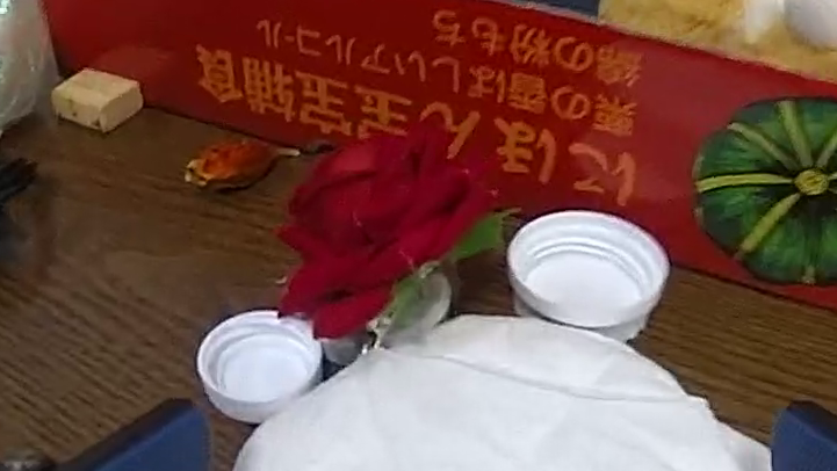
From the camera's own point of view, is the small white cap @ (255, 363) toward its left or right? left
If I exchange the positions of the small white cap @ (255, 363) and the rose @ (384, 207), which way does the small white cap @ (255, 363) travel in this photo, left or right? right
